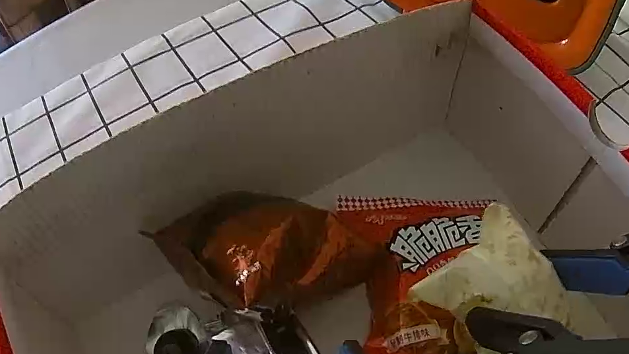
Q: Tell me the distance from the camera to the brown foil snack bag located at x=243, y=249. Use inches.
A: 7.9
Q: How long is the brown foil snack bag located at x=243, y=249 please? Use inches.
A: 4.1
